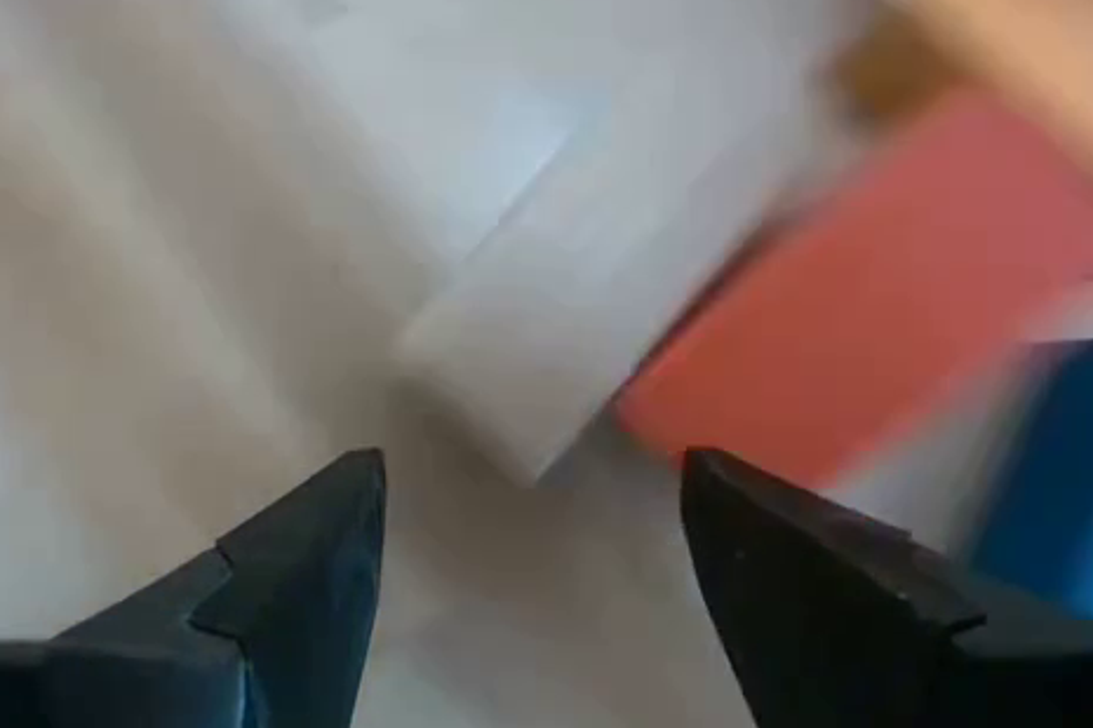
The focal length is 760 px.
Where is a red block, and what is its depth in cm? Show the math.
Pixel: (837, 313)
Opposite edges: (650, 445), (1078, 167)
Apparent size = sqrt((1078 - 650)^2 + (445 - 167)^2) = 510 px
Actual size ≈ 7.2 cm
Depth = focal length * actual size / apparent size = 760 * 7.2 / 510 = 10.7 cm
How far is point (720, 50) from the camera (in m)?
0.138
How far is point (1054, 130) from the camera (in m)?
0.108
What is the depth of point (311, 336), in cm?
14.0
